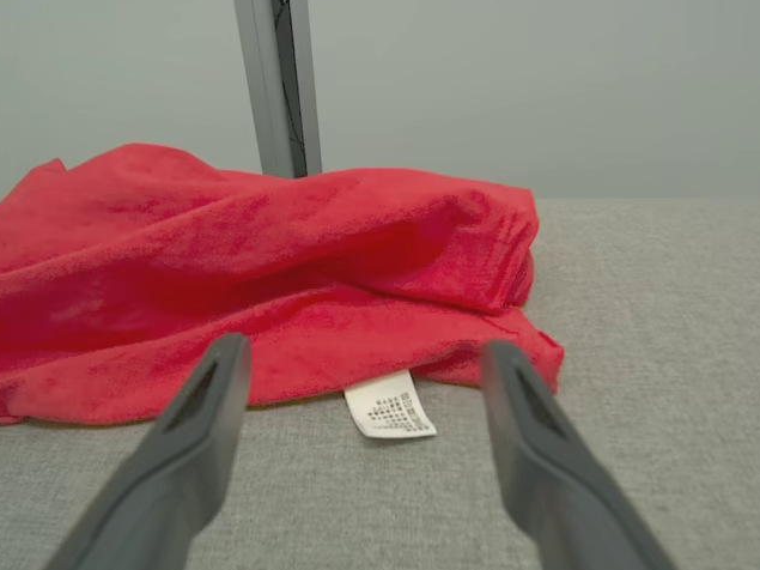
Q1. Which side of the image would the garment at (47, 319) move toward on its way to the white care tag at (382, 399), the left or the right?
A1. right

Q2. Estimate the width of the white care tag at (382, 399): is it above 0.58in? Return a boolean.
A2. true

